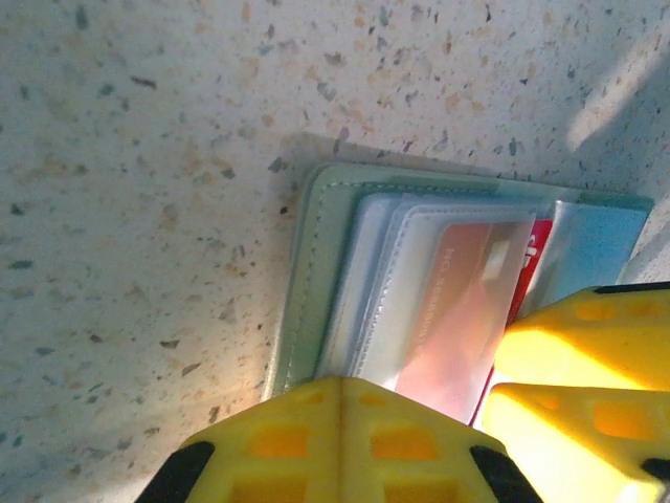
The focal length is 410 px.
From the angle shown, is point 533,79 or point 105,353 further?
point 533,79

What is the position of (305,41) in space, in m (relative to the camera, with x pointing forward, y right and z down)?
(0.066, -0.005, -0.034)

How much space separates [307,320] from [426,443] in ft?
0.104

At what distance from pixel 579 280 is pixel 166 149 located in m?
0.144

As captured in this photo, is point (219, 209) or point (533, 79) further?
point (533, 79)

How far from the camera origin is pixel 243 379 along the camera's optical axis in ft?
0.284

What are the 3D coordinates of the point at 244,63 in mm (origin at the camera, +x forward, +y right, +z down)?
(62, -14, -29)

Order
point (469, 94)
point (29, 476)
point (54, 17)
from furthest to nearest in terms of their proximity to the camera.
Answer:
point (469, 94) > point (29, 476) > point (54, 17)

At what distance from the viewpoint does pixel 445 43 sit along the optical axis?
82mm

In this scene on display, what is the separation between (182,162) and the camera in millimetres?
63

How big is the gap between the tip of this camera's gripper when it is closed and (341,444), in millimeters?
30

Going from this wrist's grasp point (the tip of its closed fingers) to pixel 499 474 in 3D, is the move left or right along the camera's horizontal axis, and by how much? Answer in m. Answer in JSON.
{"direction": "right", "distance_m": 0.021}

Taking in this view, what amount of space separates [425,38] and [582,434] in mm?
86

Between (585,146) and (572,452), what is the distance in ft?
0.298

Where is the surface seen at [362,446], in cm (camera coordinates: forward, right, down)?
(6.3, 0.4, 3.0)

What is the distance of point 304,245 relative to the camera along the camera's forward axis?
78mm

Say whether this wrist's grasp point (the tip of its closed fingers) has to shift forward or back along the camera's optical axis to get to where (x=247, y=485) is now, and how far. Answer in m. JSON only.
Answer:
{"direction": "back", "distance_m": 0.035}

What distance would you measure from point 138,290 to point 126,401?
0.023 m

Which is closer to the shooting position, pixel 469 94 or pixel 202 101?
pixel 202 101

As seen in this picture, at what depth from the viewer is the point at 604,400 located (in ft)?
0.295

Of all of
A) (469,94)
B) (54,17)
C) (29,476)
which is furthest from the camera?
(469,94)

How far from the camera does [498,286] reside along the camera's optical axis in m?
0.111

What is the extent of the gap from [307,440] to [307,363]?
0.067ft

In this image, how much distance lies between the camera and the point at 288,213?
0.077 metres

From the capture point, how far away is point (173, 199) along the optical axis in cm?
6.4

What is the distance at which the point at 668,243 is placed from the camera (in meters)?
0.207

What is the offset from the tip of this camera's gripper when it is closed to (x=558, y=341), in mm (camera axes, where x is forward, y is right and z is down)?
(25, 64, -8)
